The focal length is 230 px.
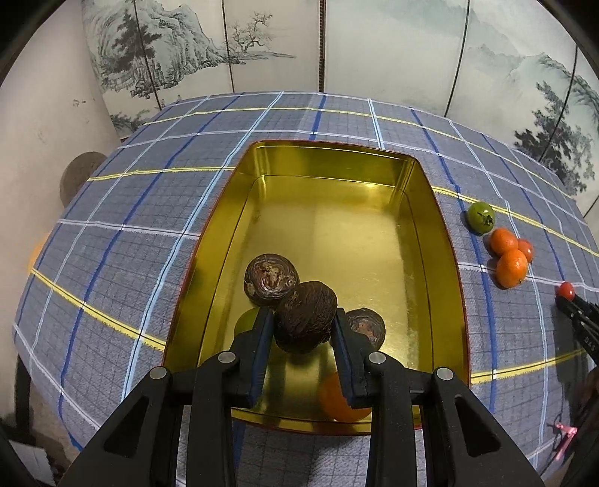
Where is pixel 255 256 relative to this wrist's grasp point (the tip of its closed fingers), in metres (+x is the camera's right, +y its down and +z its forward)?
(-0.038, -0.032, 0.065)

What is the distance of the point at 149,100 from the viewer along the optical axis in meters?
0.91

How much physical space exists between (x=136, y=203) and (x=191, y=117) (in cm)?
27.5

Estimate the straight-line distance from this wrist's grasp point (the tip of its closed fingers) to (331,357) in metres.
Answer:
0.05

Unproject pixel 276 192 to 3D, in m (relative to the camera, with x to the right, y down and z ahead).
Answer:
(-0.025, -0.065, 0.239)

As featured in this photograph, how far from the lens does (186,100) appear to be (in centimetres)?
48.5

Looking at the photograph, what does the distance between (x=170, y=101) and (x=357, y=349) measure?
1.44 m

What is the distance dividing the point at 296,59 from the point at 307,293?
35.80 inches

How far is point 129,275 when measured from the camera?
186 mm

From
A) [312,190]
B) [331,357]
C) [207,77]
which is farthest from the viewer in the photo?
[207,77]

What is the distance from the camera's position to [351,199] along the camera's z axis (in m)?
0.23

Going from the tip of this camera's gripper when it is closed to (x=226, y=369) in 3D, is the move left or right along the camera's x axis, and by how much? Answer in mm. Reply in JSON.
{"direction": "left", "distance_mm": 25}

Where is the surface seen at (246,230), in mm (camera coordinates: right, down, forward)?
(-50, -21, 210)

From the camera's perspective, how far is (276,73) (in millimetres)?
722

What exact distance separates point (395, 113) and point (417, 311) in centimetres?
42.6

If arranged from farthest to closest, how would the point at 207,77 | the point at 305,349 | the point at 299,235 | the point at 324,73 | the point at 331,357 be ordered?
1. the point at 207,77
2. the point at 324,73
3. the point at 299,235
4. the point at 331,357
5. the point at 305,349

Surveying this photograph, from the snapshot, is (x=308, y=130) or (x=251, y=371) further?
(x=308, y=130)

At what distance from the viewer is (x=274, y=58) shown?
667 millimetres

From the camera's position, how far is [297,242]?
0.20 meters

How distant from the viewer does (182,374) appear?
69mm

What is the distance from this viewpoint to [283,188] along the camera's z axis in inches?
9.48

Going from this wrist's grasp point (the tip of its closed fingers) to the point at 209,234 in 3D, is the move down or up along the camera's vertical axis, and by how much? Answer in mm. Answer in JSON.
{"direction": "up", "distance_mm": 49}

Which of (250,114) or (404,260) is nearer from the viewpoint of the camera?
(404,260)

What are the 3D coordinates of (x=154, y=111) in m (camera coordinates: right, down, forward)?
(-0.873, -0.851, 0.972)

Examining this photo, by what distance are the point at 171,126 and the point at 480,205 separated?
55.6 centimetres

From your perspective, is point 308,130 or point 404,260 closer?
point 404,260

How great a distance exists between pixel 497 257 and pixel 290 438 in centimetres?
27.1
